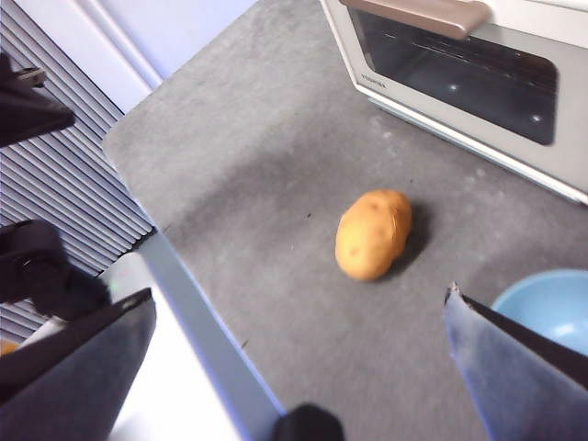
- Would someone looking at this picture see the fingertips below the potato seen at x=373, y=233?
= yes
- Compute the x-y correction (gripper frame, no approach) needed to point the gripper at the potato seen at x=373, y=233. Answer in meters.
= 0.067 to the right / 0.077 down
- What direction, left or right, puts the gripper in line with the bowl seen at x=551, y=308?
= right
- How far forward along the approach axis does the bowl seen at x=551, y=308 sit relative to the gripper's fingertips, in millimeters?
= 155
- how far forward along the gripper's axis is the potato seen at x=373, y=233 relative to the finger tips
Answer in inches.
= 9.2
